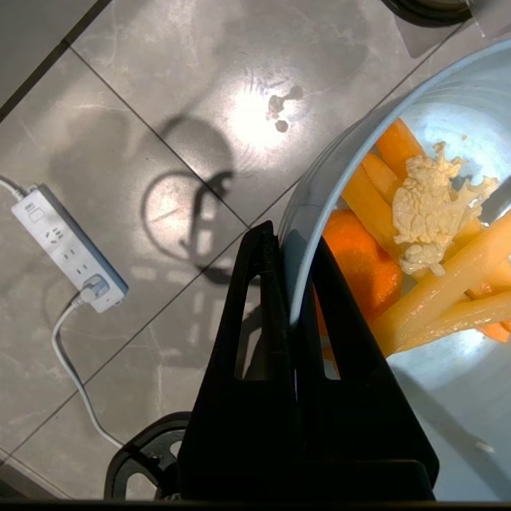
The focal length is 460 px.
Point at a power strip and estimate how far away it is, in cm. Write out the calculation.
Pixel: (41, 213)
Edge pixels: (26, 196), (118, 304)
Size in the image = sqrt((118 - 26)^2 + (304 - 196)^2) = 142 px
Physical size ≈ 21.0 cm
Distance from the camera = focal length * physical size / size in the image = 460 * 21.0 / 142 = 68.0 cm
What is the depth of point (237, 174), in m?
0.719
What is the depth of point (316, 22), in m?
0.663
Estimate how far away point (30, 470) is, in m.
0.854
